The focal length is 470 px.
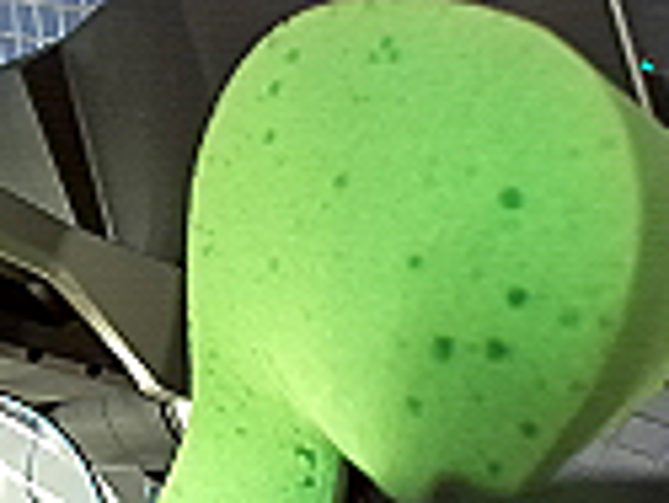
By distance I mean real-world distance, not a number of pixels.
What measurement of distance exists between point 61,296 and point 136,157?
208 millimetres

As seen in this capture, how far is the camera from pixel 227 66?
0.32 metres

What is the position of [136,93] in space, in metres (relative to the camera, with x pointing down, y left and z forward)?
(-0.140, 0.176, 0.404)

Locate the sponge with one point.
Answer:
(430, 243)

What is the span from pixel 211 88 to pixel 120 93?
0.14 meters

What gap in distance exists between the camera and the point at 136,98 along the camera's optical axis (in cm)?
40.5

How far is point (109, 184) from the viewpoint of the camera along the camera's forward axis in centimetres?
43.6

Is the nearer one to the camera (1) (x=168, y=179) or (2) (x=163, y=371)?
(2) (x=163, y=371)

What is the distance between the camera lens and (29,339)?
0.728 feet

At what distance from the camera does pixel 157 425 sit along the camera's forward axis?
295 mm

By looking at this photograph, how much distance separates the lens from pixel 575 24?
24.0cm

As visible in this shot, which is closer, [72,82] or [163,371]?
[163,371]

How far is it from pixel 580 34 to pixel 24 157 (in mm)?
463

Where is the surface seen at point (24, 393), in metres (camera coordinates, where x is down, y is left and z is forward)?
(0.092, 0.200, 0.287)

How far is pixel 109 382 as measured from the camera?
0.25 meters

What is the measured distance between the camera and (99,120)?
427mm

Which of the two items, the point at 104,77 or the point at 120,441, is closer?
the point at 120,441

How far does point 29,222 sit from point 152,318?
8.1 cm
